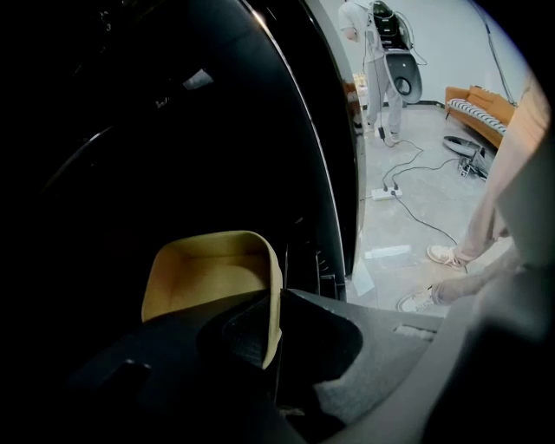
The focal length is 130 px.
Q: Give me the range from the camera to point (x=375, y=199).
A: Around 33.3 inches
